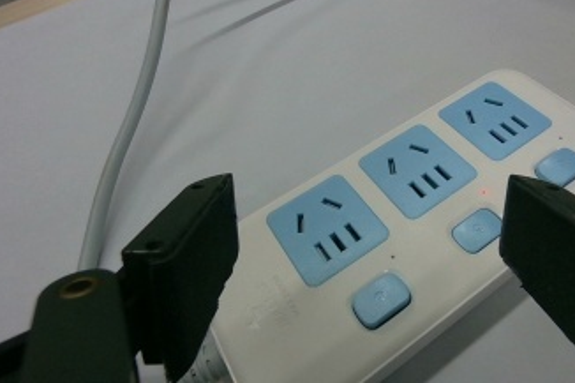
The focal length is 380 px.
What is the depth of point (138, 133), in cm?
21.8
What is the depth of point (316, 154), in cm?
19.6
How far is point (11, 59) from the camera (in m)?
0.275
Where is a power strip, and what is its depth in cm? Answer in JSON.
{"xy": [367, 265], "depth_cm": 13.0}
